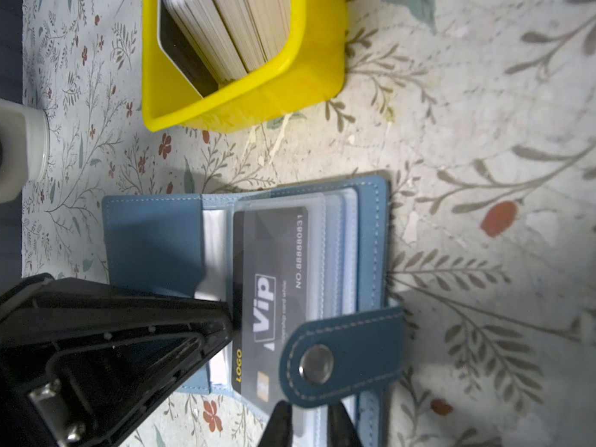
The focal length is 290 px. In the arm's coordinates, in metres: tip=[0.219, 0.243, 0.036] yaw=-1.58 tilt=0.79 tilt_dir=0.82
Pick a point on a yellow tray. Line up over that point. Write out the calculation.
Yellow tray: pixel (300, 79)
Spot straight below the gripper: (354, 389)
Gap right in the picture ~ -0.004 m
Gap up in the picture ~ 0.106 m
Picture right, in the arm's axes = (cos(yaw), sin(yaw)) = (cos(-1.58), sin(-1.58)) = (-0.009, -1.000)
Picture up, in the arm's axes = (-sin(yaw), cos(yaw)) = (1.000, -0.009)
Move = gap right * picture right + gap up * picture up = -0.004 * (-0.009, -1.000) + 0.106 * (1.000, -0.009) = (0.106, 0.003) m
Goal = tip + move = (0.219, 0.243) + (0.106, 0.003) = (0.325, 0.246) m
Length of the move = sqrt(0.106**2 + 0.003**2) = 0.106 m
Lined up already (within 0.02 m)? 0.106 >= 0.02, so no
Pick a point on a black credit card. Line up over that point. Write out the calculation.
Black credit card: pixel (268, 231)
Spot straight below the gripper: (354, 389)
Gap right in the picture ~ -0.028 m
Gap up in the picture ~ 0.059 m
Picture right, in the arm's axes = (cos(yaw), sin(yaw)) = (cos(-1.58), sin(-1.58)) = (-0.009, -1.000)
Picture up, in the arm's axes = (-sin(yaw), cos(yaw)) = (1.000, -0.009)
Move = gap right * picture right + gap up * picture up = -0.028 * (-0.009, -1.000) + 0.059 * (1.000, -0.009) = (0.059, 0.027) m
Goal = tip + move = (0.219, 0.243) + (0.059, 0.027) = (0.278, 0.270) m
Length of the move = sqrt(0.059**2 + 0.027**2) = 0.065 m
Lined up already (within 0.02 m)? 0.065 >= 0.02, so no
